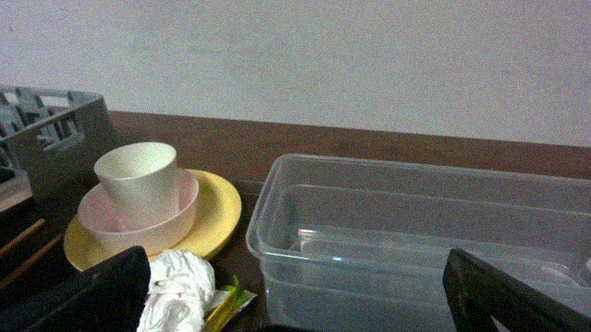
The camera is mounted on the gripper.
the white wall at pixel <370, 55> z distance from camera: 0.53 m
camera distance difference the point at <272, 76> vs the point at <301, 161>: 0.29 m
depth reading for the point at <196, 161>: 0.48 m
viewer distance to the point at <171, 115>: 0.64 m
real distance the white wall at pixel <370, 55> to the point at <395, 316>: 0.45 m
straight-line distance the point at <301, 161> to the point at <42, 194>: 0.33 m
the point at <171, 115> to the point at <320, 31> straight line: 0.36 m
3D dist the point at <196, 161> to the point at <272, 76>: 0.23 m
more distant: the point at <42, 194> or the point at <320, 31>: the point at <320, 31>
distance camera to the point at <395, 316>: 0.21 m
